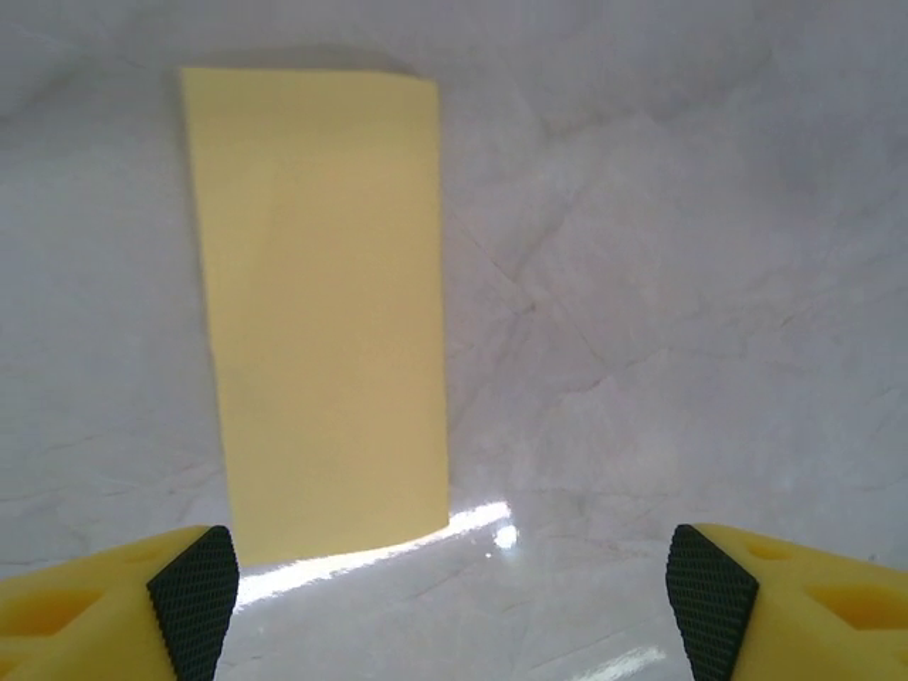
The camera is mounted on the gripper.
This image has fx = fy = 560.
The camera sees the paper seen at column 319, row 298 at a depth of twenty-three centimetres.
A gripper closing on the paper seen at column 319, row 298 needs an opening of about ten centimetres.
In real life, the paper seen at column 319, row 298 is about twenty centimetres long.
